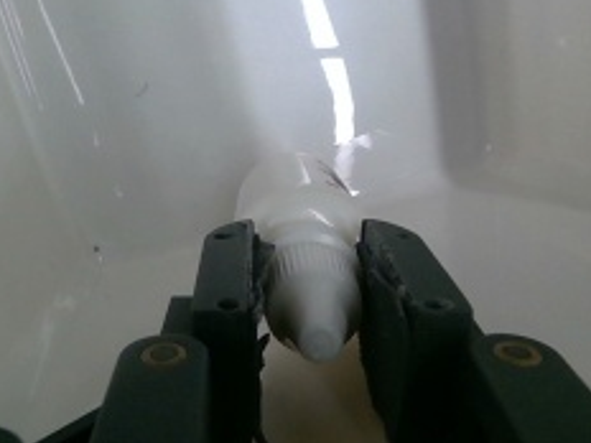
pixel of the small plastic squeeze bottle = (304, 232)
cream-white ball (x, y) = can't see any cream-white ball
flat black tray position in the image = not visible
